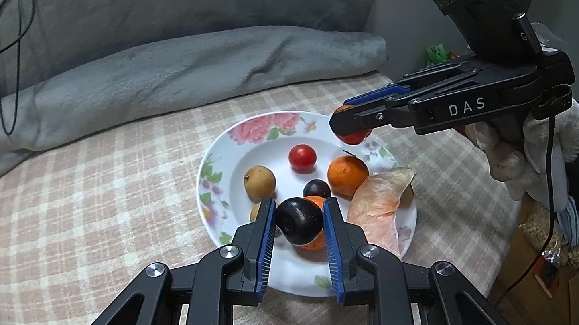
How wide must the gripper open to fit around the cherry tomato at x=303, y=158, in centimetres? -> 2.5 centimeters wide.
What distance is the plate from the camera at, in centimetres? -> About 23.1 centimeters from the camera.
